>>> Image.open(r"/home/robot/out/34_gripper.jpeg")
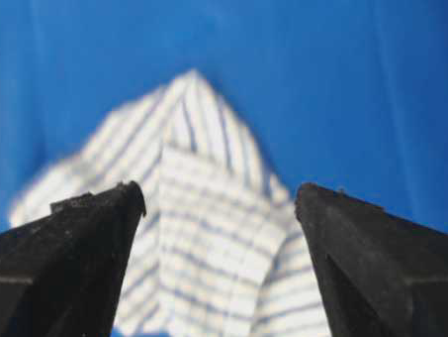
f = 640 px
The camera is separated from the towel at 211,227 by 46.5 cm.
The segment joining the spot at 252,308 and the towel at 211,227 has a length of 6.4 cm.
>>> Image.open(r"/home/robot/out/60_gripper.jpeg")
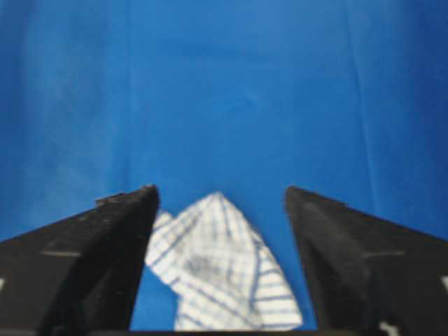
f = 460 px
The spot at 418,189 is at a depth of 51.6 cm.
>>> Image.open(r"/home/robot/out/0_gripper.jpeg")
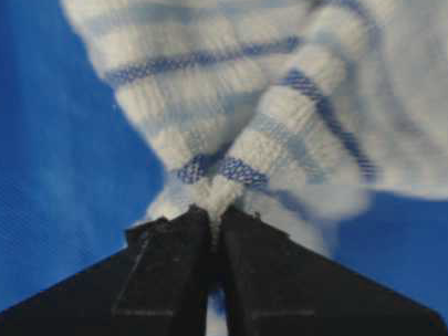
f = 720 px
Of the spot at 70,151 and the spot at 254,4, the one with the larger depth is the spot at 70,151.
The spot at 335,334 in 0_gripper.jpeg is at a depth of 8.3 cm.
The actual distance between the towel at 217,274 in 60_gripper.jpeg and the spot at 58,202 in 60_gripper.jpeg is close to 18.9 cm.
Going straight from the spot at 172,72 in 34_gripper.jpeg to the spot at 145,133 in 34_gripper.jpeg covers 5.5 cm.
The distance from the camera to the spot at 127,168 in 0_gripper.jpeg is 23.7 cm.
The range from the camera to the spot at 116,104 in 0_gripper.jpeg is 23.4 cm.
